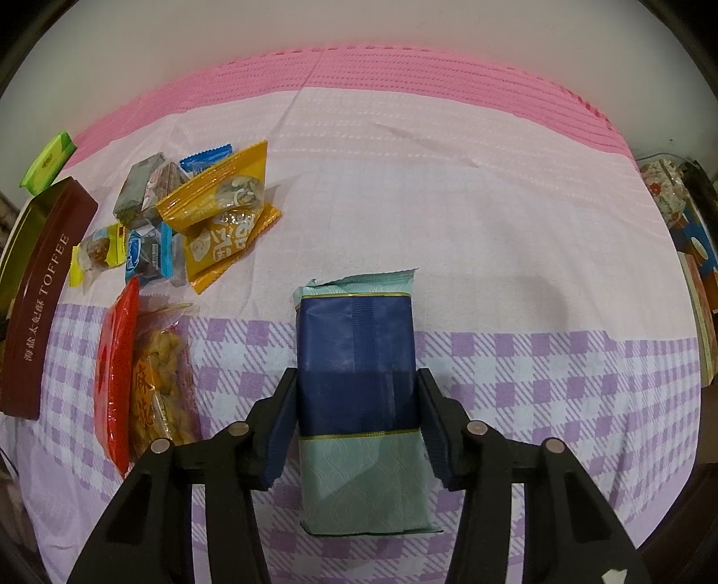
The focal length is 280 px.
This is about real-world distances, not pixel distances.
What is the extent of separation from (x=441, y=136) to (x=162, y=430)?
0.258 meters

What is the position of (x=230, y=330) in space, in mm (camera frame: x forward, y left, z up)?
(128, 62, -13)

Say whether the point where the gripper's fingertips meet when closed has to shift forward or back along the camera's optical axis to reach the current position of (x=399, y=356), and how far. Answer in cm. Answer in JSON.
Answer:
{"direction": "back", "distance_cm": 2.1}

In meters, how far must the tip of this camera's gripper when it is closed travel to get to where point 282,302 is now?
0.053

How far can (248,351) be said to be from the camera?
124 millimetres

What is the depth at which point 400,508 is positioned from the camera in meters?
0.085

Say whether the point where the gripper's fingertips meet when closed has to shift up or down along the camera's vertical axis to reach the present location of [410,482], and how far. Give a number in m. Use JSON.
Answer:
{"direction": "down", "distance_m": 0.033}

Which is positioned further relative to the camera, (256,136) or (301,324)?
(256,136)

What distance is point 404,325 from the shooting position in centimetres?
11.3

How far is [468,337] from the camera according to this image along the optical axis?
0.409 feet

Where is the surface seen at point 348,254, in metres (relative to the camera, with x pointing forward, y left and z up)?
(0.142, 0.004, 0.025)

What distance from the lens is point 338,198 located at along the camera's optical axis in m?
0.156

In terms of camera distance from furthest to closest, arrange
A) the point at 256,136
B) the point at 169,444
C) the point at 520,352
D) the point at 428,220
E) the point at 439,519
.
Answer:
the point at 256,136, the point at 428,220, the point at 520,352, the point at 439,519, the point at 169,444

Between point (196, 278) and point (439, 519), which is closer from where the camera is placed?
point (439, 519)

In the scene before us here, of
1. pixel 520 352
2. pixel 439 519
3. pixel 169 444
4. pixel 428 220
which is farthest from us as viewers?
pixel 428 220

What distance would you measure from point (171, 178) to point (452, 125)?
0.220 metres

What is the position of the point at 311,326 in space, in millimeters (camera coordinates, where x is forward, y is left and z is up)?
(112, 18, -9)

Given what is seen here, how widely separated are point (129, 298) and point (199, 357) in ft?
0.157

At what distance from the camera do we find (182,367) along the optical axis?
117mm

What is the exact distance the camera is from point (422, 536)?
8.9cm

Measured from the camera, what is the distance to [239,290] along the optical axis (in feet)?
0.444

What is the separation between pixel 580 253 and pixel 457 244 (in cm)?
9.9

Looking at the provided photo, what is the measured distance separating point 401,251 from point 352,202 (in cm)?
4.3

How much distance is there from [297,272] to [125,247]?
0.144 metres

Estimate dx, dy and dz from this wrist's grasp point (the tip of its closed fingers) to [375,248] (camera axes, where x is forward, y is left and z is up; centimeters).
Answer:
(1.4, -0.9, 6.5)

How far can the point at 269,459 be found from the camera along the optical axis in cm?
6.8

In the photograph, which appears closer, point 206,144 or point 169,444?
point 169,444
